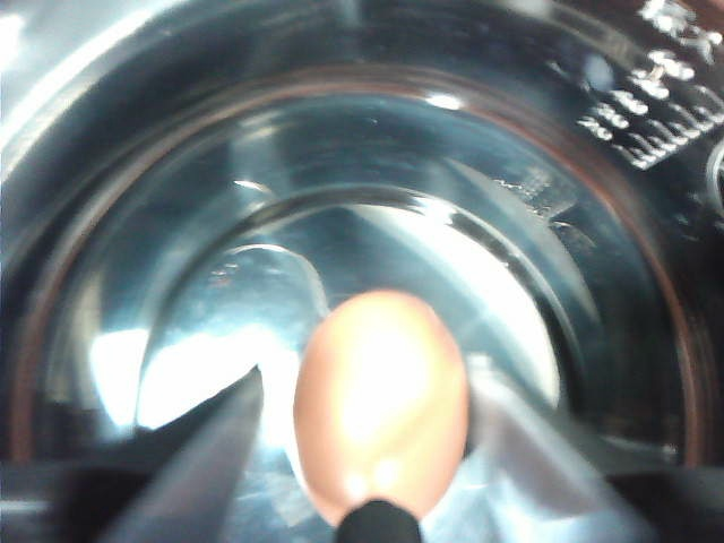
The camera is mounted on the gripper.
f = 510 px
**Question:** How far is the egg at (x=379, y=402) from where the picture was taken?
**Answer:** 10.0 cm

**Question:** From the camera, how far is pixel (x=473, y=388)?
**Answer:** 11.2 cm

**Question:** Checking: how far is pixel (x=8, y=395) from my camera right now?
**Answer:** 13.8 cm

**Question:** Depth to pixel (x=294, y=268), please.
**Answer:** 17.4 cm

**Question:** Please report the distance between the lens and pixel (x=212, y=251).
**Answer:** 17.2 cm

